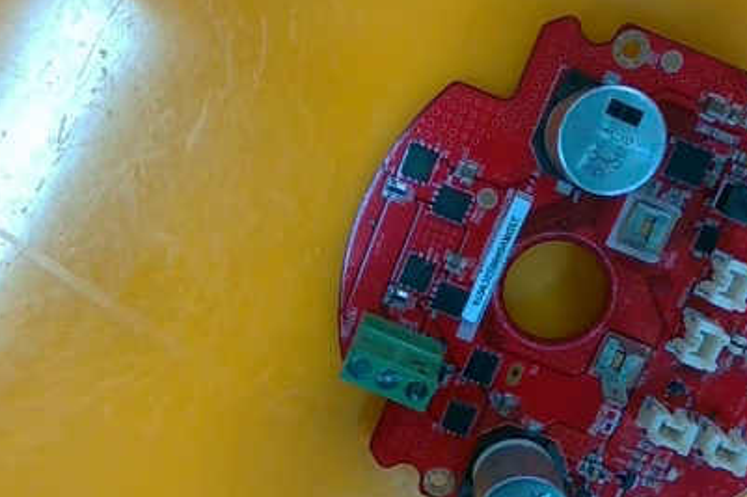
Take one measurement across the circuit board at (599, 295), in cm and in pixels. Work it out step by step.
Actual span: about 7.1 cm
Edge pixels: (540, 436), (701, 55)
Span in the image = sqrt((701 - 540)^2 + (436 - 55)^2) = 414 px
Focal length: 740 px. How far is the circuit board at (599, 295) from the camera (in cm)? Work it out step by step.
Depth = focal length * actual span / span in the image = 740 * 7.1 / 414 = 12.7 cm
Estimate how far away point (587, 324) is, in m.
0.13
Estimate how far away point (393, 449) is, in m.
0.14
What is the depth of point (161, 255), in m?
0.13
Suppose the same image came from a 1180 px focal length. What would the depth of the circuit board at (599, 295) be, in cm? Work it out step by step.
Depth = focal length * actual span / span in the image = 1180 * 7.1 / 414 = 20.2 cm
